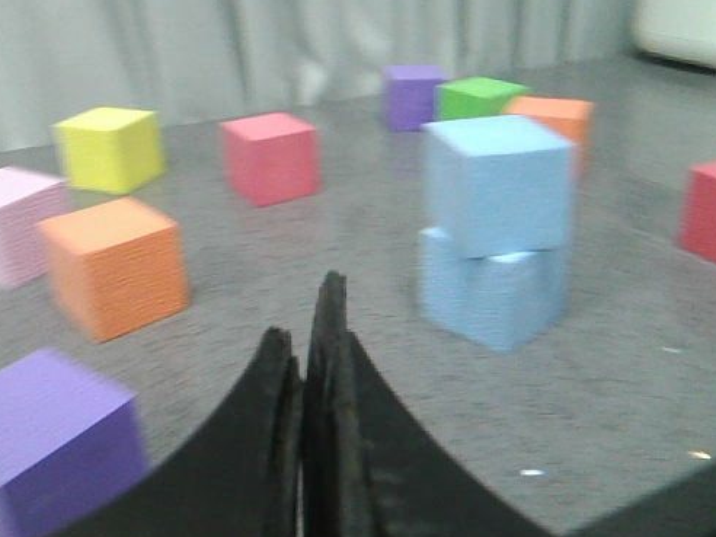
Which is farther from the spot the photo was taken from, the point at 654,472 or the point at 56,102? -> point at 56,102
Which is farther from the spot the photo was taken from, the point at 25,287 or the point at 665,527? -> point at 25,287
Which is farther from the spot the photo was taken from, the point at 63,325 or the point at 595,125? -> point at 595,125
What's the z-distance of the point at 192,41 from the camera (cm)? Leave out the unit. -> 76.9
